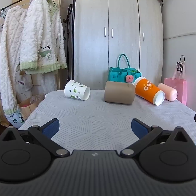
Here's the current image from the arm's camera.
the tan cup near column 119, row 94 depth value: 376 millimetres
the teal bag near column 122, row 74 → the orange cup near column 149, row 92 length: 559 millimetres
the teal bag near column 122, row 74 distance to camera: 931 millimetres
the grey wardrobe near column 115, row 37 / the cloth-covered table near column 92, row 120 distance: 988 millimetres
the spot at column 78, row 129 z distance from camera: 255 millimetres
